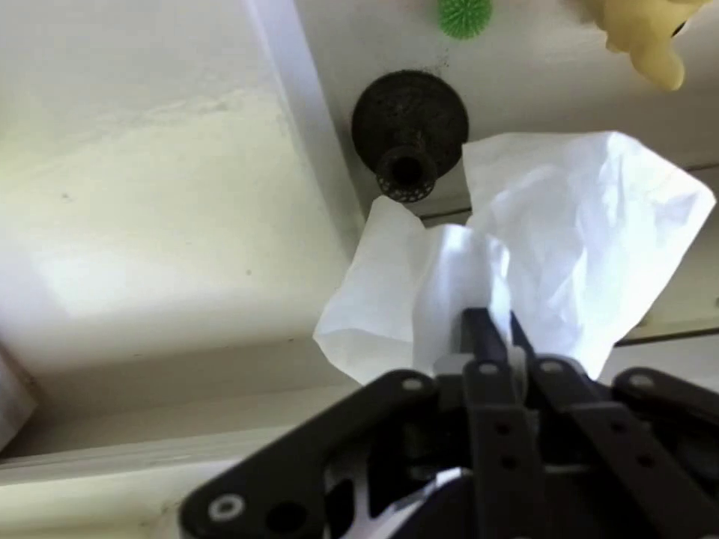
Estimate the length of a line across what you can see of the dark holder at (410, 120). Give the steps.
True size ≈ 9.3 cm
Opposite edges: (364, 162), (461, 99)
Apparent size = √((461 − 364)² + (162 − 99)²) = 116 px
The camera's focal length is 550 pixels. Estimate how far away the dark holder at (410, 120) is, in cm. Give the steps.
Distance from the camera = focal length × true size / apparent size = 550 × 9.3 / 116 = 44.1 cm
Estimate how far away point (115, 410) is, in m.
0.346
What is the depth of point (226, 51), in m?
0.214
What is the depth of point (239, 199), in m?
0.253
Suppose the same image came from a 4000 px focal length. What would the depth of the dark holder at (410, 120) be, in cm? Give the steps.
Distance from the camera = focal length × true size / apparent size = 4000 × 9.3 / 116 = 320.7 cm
